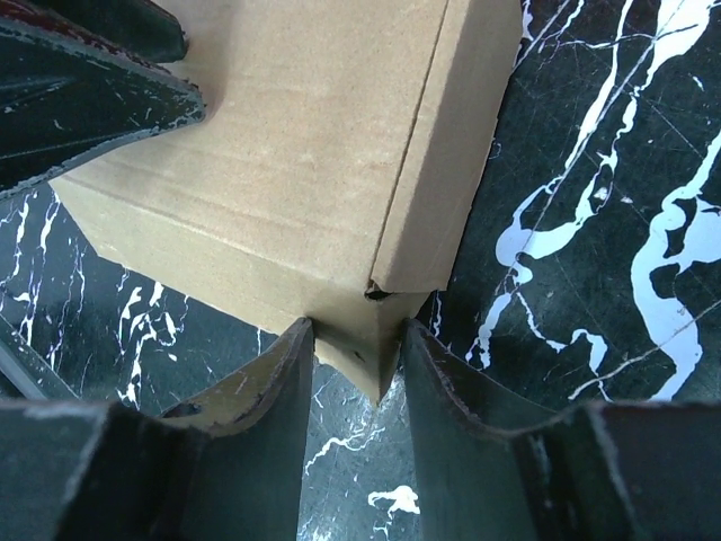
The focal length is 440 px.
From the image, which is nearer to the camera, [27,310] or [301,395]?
[301,395]

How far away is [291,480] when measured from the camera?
9.7 centimetres

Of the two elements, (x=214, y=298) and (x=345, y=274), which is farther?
(x=214, y=298)

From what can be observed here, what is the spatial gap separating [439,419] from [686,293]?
0.090m

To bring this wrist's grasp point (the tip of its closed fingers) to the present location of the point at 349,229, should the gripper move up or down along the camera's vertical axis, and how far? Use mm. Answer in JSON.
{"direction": "up", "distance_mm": 32}

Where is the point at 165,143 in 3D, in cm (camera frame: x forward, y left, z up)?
(15.8, 7.2, 4.7)

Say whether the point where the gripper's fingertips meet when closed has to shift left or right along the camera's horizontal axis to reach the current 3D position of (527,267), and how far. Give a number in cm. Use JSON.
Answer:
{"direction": "right", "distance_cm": 5.5}

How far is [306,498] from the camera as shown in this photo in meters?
0.181

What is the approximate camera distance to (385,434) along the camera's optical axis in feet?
0.541

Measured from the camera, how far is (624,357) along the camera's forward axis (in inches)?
5.07

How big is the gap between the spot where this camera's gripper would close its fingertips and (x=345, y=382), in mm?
35

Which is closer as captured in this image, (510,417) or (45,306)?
(510,417)

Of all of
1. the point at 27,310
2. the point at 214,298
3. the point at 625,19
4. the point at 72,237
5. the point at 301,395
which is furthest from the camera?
the point at 27,310

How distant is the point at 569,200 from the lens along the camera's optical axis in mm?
138

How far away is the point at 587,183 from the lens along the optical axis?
5.35 inches

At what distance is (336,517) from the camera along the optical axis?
0.173m

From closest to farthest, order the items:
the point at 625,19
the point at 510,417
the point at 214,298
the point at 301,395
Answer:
the point at 510,417 < the point at 301,395 < the point at 625,19 < the point at 214,298

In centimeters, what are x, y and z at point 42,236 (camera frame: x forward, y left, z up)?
(29.3, 21.7, 2.6)

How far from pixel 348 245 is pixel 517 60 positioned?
0.296ft

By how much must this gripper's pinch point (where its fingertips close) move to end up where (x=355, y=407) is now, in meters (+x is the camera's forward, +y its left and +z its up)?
(0.023, 0.002, -0.032)

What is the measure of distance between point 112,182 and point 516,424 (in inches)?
6.70

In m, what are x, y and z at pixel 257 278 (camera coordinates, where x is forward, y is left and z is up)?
(0.145, 0.035, -0.001)

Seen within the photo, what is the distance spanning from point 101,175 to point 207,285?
0.061 meters

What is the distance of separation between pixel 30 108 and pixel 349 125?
0.085m

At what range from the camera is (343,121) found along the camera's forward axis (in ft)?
0.399

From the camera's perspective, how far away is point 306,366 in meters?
0.125
